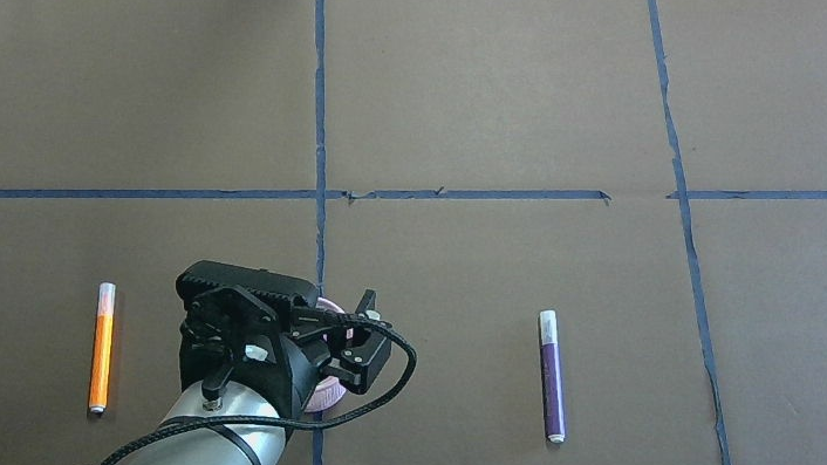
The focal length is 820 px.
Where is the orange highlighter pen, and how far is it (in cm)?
(98, 394), 80.9 cm
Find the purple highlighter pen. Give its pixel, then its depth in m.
(548, 326), 0.841 m
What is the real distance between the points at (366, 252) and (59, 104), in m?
0.39
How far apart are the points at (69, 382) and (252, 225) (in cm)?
24.8
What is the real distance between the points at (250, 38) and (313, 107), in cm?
12.1
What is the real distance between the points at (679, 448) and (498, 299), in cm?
22.7
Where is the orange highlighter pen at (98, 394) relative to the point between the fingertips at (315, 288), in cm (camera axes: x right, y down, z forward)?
-21.8, 10.3, 13.4
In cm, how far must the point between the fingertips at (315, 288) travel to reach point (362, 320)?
7.1
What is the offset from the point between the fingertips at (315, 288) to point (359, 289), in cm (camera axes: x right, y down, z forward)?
4.0, 0.0, 18.3
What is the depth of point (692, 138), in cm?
92.8
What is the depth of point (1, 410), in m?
0.81
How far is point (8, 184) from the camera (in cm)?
89.7
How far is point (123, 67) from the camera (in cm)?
95.2
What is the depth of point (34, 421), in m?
0.80
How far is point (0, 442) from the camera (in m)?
0.80
